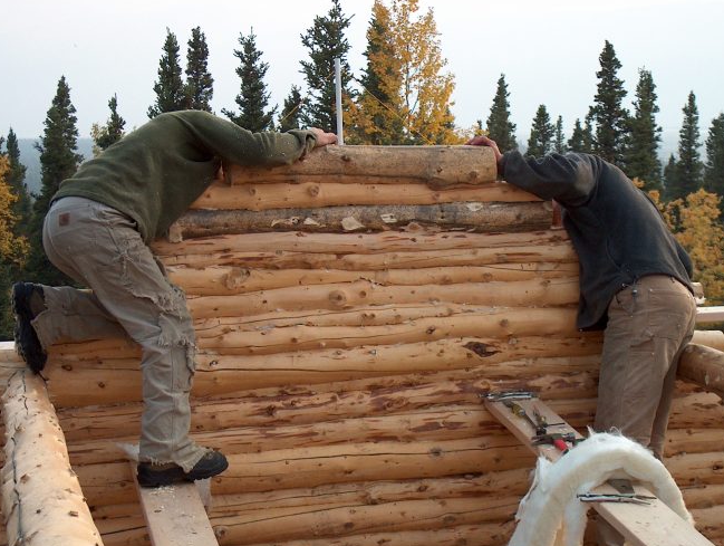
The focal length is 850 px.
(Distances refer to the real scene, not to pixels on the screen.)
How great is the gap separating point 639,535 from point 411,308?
187 cm

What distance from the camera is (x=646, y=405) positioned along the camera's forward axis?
4673 mm

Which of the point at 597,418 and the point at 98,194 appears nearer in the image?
the point at 98,194

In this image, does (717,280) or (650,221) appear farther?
(717,280)

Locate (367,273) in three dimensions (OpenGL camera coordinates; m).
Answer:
(0.03, 0.00, -4.71)

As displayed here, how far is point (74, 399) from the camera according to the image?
14.1ft

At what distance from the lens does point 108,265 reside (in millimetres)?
3882

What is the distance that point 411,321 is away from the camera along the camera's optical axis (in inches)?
186

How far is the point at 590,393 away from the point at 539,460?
1.35 m

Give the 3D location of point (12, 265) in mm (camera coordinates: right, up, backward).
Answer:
(-23370, 523, -56158)

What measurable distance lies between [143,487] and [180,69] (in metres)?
53.4

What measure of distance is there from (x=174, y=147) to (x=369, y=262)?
1.24 m

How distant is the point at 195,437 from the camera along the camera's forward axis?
175 inches

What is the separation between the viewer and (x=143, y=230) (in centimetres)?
404

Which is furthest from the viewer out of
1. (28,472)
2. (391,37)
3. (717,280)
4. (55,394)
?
(717,280)

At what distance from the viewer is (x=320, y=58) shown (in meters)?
53.0

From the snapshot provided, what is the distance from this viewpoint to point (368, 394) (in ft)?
15.5

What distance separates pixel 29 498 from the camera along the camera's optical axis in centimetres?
270

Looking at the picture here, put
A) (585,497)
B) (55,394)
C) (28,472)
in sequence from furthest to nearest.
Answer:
(55,394), (585,497), (28,472)

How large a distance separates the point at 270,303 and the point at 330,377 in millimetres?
531

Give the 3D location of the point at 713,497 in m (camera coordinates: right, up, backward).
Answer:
(2.19, -1.39, -5.34)

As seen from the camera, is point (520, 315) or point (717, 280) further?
point (717, 280)

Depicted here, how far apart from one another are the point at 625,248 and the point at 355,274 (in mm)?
1523
